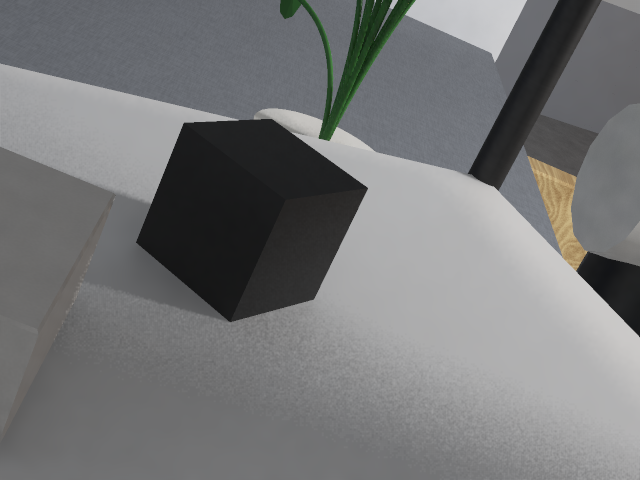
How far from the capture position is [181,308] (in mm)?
363

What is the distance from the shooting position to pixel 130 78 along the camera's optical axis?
1.025 metres

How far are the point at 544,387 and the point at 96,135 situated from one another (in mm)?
199

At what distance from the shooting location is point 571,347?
1.519 feet

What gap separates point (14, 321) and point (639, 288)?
52.1cm

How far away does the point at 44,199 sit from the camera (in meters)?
0.305

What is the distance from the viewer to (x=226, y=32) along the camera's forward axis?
4.176 feet

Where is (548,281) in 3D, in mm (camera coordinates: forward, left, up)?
(517, -104, -19)

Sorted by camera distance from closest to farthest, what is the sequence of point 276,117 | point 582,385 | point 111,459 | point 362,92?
1. point 111,459
2. point 582,385
3. point 276,117
4. point 362,92

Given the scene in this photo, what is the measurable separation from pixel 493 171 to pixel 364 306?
20.6 centimetres

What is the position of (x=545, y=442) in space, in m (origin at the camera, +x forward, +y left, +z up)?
(0.385, -0.076, -0.069)

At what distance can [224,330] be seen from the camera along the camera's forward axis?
1.187ft

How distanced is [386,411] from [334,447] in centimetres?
3.4

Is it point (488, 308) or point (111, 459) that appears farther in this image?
point (488, 308)

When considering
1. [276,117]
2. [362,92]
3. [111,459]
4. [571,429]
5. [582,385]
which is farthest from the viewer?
[362,92]

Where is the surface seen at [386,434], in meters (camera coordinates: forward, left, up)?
(0.348, -0.020, -0.060)

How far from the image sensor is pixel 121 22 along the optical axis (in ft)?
3.778

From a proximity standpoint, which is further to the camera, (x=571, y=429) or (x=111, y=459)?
(x=571, y=429)

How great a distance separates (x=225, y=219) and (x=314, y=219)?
2.9 centimetres

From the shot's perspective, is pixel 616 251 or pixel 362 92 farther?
pixel 362 92

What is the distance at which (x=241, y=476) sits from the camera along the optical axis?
301 millimetres

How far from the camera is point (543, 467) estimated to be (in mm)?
370

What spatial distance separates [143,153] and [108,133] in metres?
0.017
